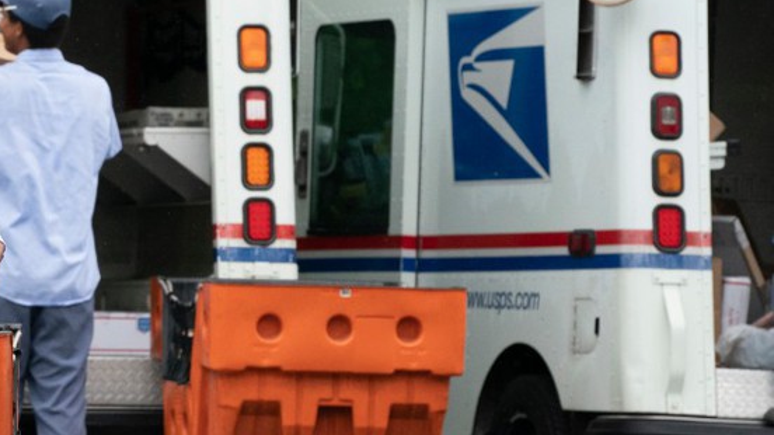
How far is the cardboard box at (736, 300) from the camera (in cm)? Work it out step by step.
Opposite edges: (727, 276), (725, 330)
Actual span: about 19.9 cm
Span in pixels = sqrt((727 - 725)^2 + (330 - 276)^2) = 54 px
Focal length: about 5880 px
Depth = focal length * actual span / span in pixels = 5880 * 19.9 / 54 = 2166.9 cm
